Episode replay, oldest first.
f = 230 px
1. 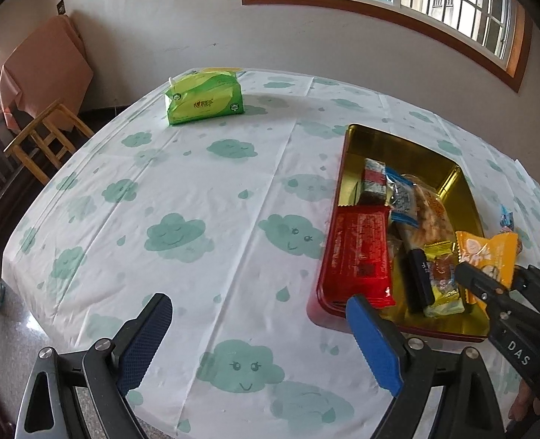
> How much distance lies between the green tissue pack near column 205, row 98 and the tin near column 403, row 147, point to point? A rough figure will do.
0.31m
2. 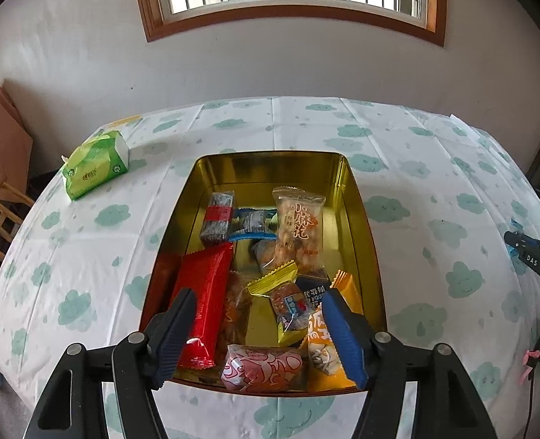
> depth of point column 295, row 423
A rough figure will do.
0.12m
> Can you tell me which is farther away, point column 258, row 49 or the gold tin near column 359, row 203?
point column 258, row 49
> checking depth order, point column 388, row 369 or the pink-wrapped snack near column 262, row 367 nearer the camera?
point column 388, row 369
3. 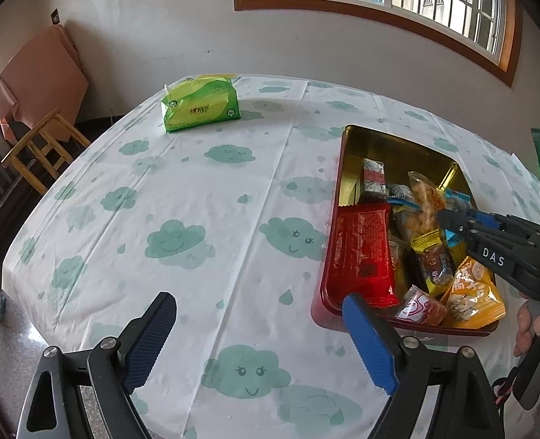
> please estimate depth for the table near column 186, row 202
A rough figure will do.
0.25m
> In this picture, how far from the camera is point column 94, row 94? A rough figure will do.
1.41m
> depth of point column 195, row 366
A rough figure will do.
0.15m
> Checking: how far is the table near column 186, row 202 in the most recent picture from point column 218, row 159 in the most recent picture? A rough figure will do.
0.08m
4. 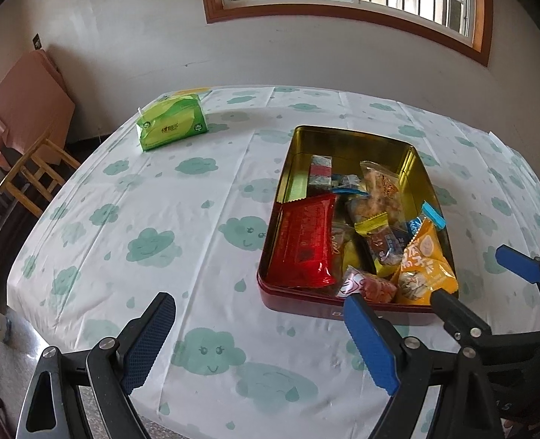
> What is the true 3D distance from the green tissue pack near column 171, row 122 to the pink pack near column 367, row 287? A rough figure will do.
0.40m
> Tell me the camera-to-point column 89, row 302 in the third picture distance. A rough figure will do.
0.17m
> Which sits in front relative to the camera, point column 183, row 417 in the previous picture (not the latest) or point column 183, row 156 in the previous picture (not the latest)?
point column 183, row 417 in the previous picture (not the latest)
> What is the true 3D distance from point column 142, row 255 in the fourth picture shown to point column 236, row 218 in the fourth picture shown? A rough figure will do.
0.12m
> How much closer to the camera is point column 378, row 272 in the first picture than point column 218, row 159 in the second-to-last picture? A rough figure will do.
0.14m
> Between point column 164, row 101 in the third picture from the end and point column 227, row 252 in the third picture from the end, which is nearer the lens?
point column 227, row 252 in the third picture from the end
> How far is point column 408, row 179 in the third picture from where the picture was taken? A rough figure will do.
0.28m
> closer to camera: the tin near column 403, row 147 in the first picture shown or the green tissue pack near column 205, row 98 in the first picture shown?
the tin
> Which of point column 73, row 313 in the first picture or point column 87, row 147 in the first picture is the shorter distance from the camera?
point column 73, row 313 in the first picture
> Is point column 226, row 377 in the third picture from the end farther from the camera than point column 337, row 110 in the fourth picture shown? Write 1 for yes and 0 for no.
0
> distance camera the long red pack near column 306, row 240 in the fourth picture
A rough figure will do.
0.20m
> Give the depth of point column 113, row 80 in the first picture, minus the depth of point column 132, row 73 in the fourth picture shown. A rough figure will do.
0.19m
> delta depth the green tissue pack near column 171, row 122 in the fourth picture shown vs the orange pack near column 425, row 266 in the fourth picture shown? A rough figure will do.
0.21m
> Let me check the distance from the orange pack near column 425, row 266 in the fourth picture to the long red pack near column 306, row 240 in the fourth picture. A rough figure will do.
0.11m
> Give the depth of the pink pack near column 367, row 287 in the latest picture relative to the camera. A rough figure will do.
0.15m
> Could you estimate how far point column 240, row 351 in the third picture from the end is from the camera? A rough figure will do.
0.13m
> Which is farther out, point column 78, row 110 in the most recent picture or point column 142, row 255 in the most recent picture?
point column 78, row 110 in the most recent picture
